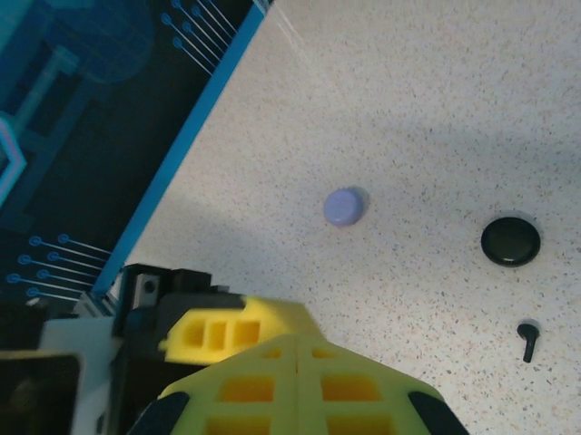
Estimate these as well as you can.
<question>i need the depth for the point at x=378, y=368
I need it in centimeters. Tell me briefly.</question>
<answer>From where the picture was taken, the point at x=378, y=368 is about 7.1 centimeters away.</answer>
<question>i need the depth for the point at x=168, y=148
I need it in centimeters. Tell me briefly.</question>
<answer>From where the picture was taken, the point at x=168, y=148 is about 74.3 centimeters away.</answer>
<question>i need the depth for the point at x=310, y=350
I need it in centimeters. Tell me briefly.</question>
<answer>From where the picture was taken, the point at x=310, y=350 is about 8.0 centimeters away.</answer>
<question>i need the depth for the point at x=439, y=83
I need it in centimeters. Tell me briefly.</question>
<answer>From where the picture was taken, the point at x=439, y=83 is about 45.2 centimeters away.</answer>
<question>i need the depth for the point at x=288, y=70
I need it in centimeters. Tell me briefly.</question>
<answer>From where the picture was taken, the point at x=288, y=70 is about 61.9 centimeters away.</answer>
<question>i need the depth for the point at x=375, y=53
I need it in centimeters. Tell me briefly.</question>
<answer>From where the picture was taken, the point at x=375, y=53 is about 52.8 centimeters away.</answer>
